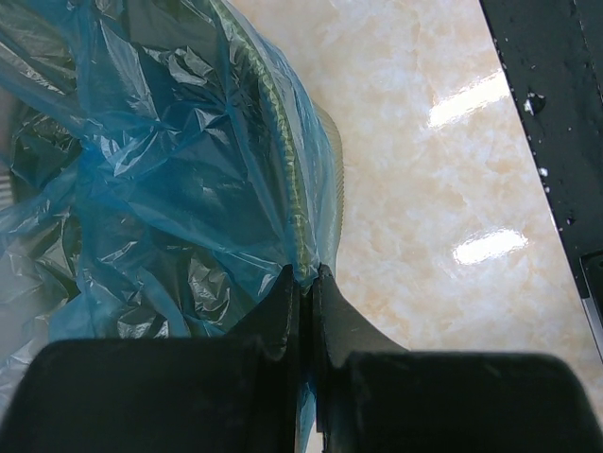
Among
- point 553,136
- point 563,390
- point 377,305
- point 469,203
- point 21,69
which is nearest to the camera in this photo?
point 563,390

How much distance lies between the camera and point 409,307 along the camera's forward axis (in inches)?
17.38

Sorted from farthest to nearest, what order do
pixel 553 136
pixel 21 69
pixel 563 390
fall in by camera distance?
pixel 553 136 → pixel 21 69 → pixel 563 390

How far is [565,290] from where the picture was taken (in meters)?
0.38

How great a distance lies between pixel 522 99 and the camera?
0.34 meters

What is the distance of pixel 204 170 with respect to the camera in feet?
0.71

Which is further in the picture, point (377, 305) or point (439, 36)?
point (377, 305)

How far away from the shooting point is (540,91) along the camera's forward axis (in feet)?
1.08

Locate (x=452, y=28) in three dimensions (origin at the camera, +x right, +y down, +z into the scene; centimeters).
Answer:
(13.9, -18.2, 33.5)

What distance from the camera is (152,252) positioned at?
0.23 m

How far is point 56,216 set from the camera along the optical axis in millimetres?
241

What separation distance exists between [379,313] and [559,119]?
278mm

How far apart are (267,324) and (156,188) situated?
0.17 metres

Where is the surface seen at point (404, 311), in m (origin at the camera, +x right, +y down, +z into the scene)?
(0.124, 0.103, 0.445)

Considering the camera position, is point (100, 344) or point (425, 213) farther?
point (425, 213)

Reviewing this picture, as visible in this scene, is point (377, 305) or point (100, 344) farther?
point (377, 305)

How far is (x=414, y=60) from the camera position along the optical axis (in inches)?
13.88

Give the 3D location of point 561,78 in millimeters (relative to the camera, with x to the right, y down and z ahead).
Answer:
(231, -131, 321)

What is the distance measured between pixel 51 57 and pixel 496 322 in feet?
1.52

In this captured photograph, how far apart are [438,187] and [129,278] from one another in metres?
0.30

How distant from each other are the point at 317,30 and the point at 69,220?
0.28 metres

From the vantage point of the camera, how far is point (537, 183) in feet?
1.17

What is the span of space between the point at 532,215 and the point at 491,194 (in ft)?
0.15
